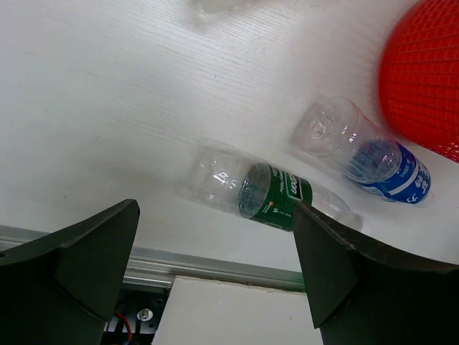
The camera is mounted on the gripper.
> Across, is the white bottle near column 333, row 132 bigger than 3.4 centimeters?
Yes
> Check the length of the white bottle near column 333, row 132. Tell me briefly.
17.1 centimeters, roughly.
> For the log: distance between the white bottle near column 333, row 132 and the dark green label near column 289, row 188? Tell me briefly.
My estimate is 10.5 centimeters.
> Checking: how far is the dark green label from my camera right now? Tell me briefly.
28.3 centimeters.
